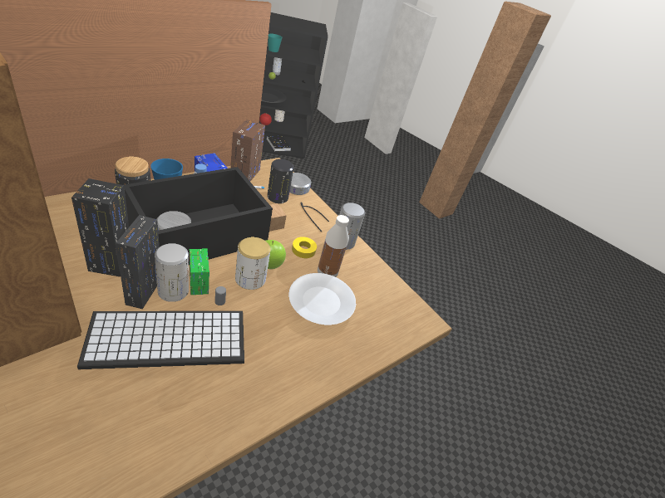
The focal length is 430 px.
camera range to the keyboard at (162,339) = 85.4 cm
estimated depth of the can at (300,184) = 134.1 cm
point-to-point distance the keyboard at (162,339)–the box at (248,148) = 63.6 cm
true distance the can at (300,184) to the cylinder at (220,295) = 52.4 cm
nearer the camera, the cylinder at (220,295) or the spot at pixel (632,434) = the cylinder at (220,295)
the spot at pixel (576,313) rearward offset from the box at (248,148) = 107.7 cm
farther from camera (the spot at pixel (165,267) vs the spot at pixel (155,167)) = the spot at pixel (155,167)
